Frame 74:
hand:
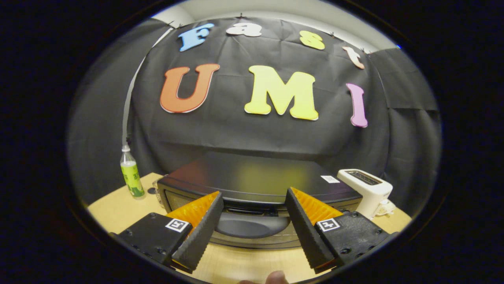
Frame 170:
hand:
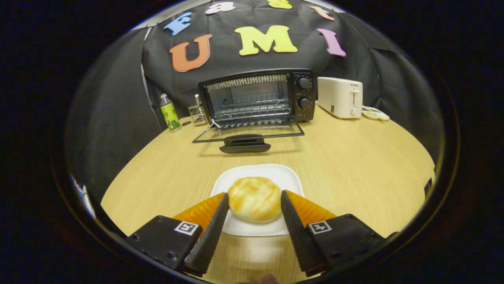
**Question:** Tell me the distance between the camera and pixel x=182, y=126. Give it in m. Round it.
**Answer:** 0.56

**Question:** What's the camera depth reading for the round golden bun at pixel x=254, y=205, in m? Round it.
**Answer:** 0.12

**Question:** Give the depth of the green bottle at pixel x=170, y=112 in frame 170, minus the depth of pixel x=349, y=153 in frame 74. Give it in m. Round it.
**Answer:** -0.19

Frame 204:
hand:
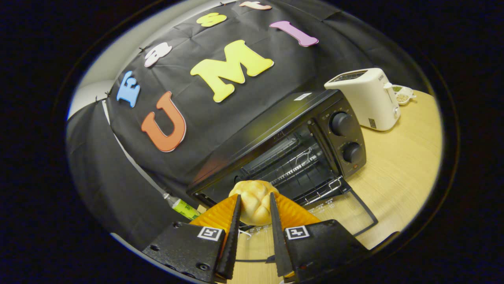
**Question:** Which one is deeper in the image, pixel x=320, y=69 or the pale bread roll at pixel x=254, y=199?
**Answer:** pixel x=320, y=69

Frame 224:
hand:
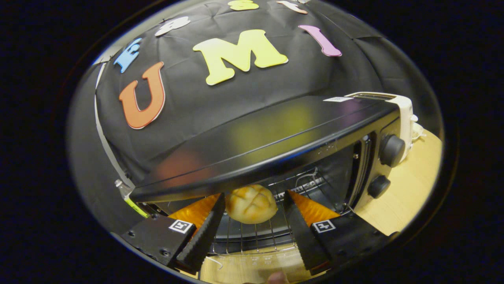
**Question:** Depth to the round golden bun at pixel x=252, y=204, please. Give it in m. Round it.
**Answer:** 0.13

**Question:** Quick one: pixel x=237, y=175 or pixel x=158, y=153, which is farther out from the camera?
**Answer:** pixel x=158, y=153

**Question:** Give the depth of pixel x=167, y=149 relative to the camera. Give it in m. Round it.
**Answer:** 0.43

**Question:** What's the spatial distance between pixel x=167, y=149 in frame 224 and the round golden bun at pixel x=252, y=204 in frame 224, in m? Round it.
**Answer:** 0.47

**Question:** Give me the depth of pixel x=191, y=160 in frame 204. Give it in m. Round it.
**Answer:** 0.59

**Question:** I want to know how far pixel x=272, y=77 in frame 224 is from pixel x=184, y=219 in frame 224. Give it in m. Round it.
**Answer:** 0.52

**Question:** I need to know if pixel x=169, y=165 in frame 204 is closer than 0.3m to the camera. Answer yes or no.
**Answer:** No

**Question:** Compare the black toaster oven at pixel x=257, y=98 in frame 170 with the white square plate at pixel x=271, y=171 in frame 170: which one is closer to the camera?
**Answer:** white square plate

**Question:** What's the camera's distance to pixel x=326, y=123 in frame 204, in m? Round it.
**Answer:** 0.15

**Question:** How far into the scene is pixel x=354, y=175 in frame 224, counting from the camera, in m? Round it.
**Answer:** 0.10

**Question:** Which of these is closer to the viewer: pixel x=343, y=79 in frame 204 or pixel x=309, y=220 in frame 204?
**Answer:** pixel x=309, y=220 in frame 204

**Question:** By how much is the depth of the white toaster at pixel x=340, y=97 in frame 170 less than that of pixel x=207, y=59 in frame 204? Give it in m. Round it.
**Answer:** 0.14

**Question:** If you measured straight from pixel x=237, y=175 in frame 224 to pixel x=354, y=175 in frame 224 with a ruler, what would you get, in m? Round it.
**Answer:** 0.13

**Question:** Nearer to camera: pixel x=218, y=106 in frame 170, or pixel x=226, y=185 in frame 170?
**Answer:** pixel x=226, y=185 in frame 170

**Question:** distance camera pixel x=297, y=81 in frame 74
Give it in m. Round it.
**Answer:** 0.59

